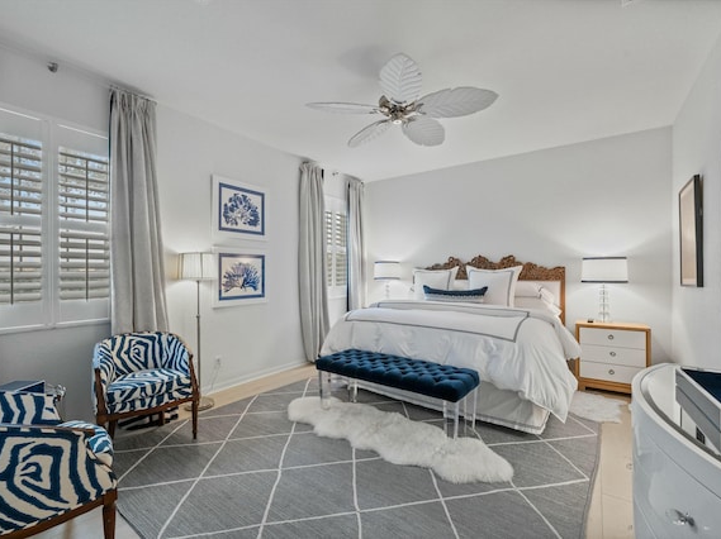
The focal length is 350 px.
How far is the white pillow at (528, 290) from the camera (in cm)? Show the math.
Endpoints: (514, 288), (540, 290)
Actual span ≈ 32.0 cm
Span in the image = √((540 - 514)² + (290 - 288)²) = 26 px
Distance = focal length · actual span / span in the image = 350 · 32.0 / 26 = 430.8 cm
